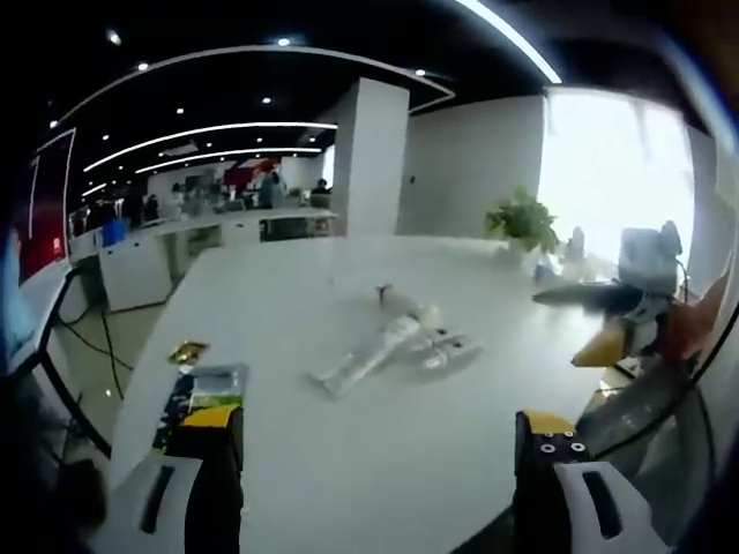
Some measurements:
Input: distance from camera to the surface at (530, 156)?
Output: 187.9 cm.
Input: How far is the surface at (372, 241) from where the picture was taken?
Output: 112.1 cm.
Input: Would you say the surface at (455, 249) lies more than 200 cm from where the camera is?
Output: No.
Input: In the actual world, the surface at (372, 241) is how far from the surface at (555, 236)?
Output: 90.5 cm.
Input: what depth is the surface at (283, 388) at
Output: 27.5 cm.
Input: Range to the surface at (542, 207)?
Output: 92.1 cm.
